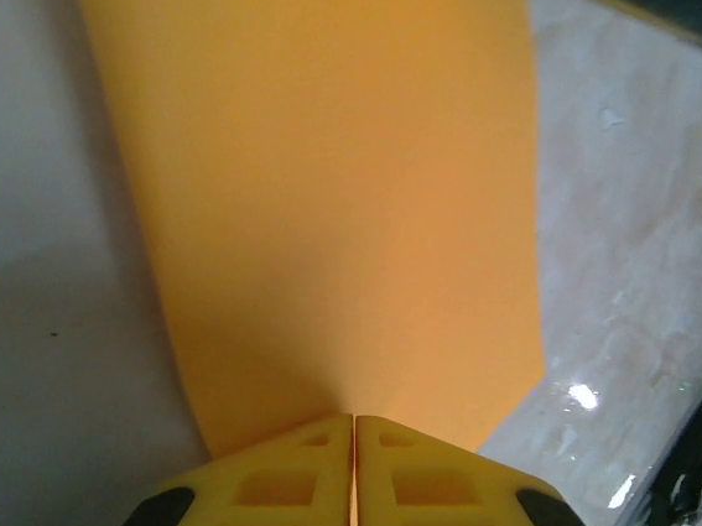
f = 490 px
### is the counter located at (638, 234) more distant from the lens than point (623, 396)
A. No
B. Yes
A

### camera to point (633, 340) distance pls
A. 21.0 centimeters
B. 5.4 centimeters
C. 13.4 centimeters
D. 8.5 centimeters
A

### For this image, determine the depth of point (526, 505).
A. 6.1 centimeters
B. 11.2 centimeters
A

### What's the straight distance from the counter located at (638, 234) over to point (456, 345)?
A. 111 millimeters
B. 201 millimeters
A

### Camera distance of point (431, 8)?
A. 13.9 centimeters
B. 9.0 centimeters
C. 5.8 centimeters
B

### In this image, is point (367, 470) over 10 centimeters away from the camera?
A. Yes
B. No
B

